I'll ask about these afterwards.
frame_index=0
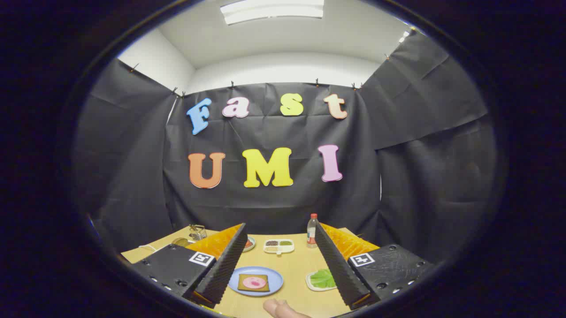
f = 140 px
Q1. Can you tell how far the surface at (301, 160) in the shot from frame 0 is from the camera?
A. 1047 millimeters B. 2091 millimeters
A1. A. 1047 millimeters

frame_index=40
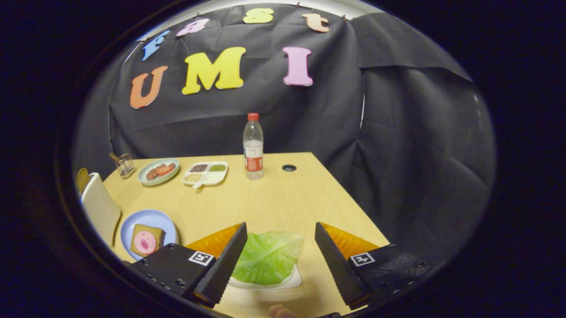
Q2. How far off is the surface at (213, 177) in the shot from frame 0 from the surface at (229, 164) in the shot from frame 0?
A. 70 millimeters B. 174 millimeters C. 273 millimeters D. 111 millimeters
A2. B. 174 millimeters

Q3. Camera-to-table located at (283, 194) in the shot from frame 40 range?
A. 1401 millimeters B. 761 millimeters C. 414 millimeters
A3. C. 414 millimeters

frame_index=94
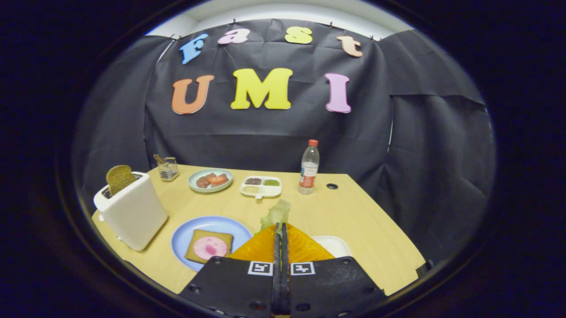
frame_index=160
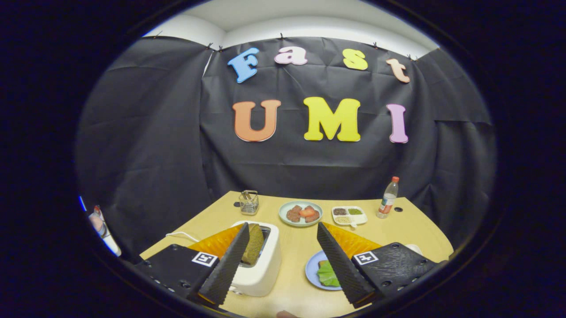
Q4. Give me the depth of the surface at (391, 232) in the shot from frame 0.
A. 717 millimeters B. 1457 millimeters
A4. A. 717 millimeters

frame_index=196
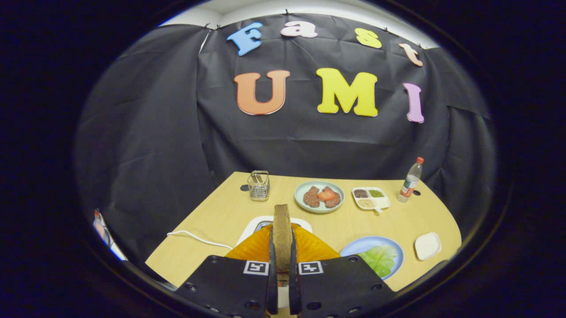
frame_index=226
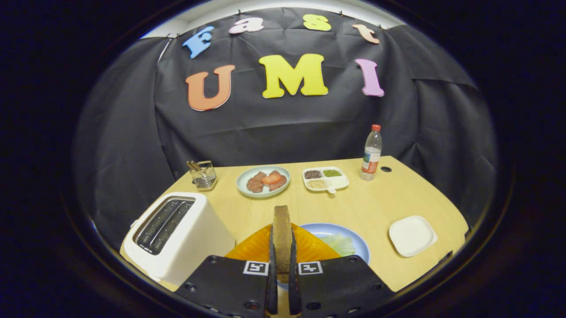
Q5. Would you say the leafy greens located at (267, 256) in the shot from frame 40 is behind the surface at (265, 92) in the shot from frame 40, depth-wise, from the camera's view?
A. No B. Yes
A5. A. No

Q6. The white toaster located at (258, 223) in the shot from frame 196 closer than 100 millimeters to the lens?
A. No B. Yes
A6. A. No

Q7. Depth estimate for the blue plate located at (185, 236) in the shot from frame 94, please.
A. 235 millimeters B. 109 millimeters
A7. A. 235 millimeters

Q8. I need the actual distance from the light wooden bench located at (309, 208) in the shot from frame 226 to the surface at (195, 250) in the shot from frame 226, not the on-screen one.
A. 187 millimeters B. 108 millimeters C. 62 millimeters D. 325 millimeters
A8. D. 325 millimeters

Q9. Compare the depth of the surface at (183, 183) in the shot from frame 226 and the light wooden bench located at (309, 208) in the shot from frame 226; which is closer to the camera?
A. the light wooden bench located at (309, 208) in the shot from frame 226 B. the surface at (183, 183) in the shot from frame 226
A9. A. the light wooden bench located at (309, 208) in the shot from frame 226

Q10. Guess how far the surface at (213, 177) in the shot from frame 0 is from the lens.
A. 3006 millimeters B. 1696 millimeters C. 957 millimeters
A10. C. 957 millimeters

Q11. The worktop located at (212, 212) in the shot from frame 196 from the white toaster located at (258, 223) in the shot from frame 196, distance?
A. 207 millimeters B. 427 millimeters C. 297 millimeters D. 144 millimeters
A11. C. 297 millimeters

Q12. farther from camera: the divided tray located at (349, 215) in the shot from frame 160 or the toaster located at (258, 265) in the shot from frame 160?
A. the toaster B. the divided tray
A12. B. the divided tray

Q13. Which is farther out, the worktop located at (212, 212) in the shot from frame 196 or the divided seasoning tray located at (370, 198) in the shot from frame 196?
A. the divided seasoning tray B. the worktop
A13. A. the divided seasoning tray

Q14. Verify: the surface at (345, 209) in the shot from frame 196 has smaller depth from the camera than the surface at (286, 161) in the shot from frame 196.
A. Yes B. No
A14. A. Yes

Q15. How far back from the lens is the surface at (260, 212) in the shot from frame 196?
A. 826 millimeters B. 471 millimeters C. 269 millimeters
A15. B. 471 millimeters

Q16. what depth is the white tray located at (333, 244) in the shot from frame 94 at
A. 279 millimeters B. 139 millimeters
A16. A. 279 millimeters

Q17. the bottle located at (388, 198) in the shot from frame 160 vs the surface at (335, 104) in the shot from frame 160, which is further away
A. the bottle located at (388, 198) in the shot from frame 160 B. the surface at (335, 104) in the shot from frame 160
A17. B. the surface at (335, 104) in the shot from frame 160

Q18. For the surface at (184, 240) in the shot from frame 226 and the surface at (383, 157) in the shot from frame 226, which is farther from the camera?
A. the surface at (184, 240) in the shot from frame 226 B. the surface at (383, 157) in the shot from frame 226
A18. B. the surface at (383, 157) in the shot from frame 226

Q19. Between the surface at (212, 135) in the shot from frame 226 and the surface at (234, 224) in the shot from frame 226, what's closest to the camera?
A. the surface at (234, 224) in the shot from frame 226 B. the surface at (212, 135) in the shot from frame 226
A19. A. the surface at (234, 224) in the shot from frame 226

